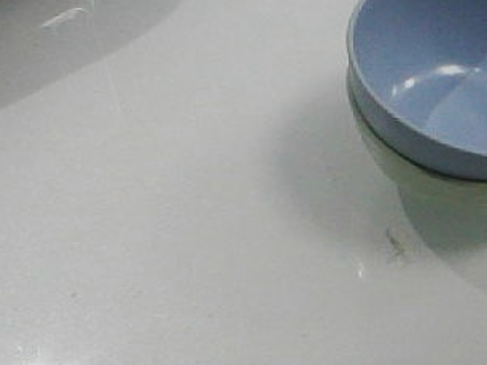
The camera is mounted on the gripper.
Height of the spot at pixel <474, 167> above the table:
6.8 cm.
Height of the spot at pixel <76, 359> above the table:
0.0 cm.
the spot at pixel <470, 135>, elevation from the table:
2.0 cm.
